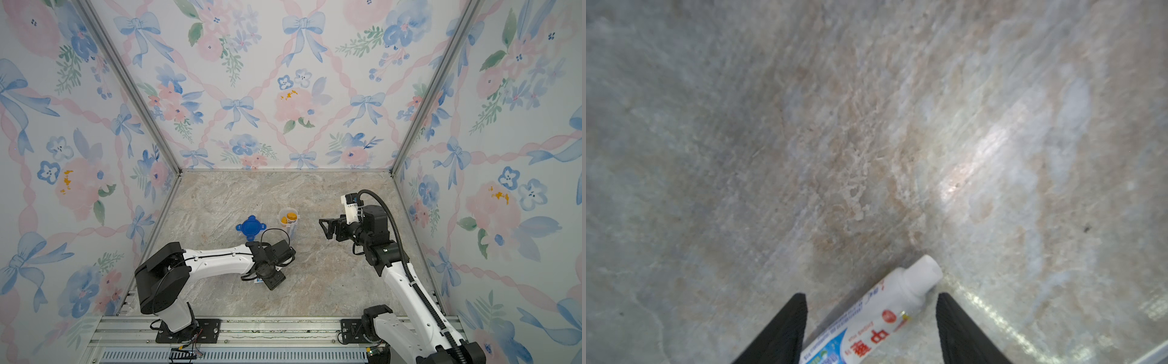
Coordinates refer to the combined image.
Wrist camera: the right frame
Q: Q: distance between pixel [666, 104] and the white toothpaste tube located at [879, 315] (inches)? Return JSON.
A: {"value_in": 5}
Q: Identify whichever of the white toothpaste tube located at [879, 315] and pixel [740, 310] lies farther from the camera. Return JSON.
A: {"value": "pixel [740, 310]"}
Q: Say whether pixel [666, 104] is located less than 1.9 inches from the camera that shot this. Return JSON.
A: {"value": false}
Q: Please compute the straight-line distance between pixel [1019, 287] and pixel [740, 310]. [inches] Return JSON.
A: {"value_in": 6}
